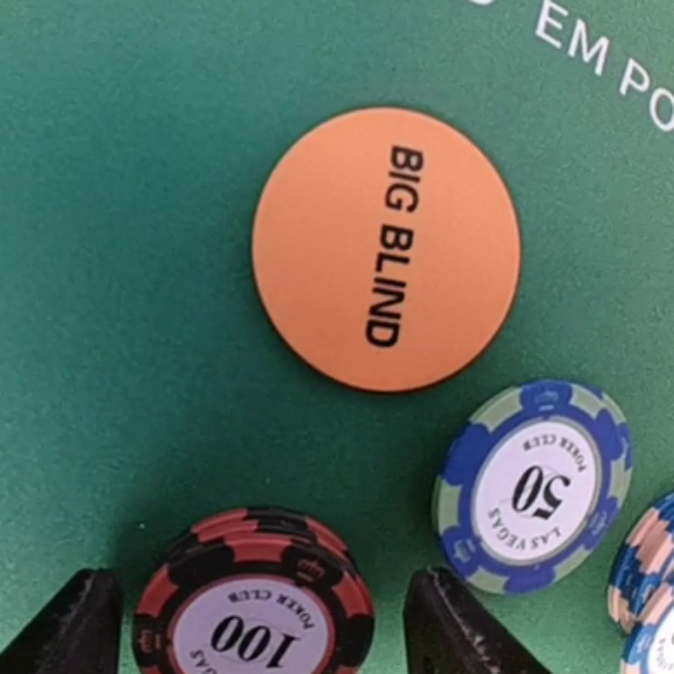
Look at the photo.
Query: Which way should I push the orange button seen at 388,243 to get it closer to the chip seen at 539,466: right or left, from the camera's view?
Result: Right.
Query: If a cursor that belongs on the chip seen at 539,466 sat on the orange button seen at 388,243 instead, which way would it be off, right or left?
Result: Left.
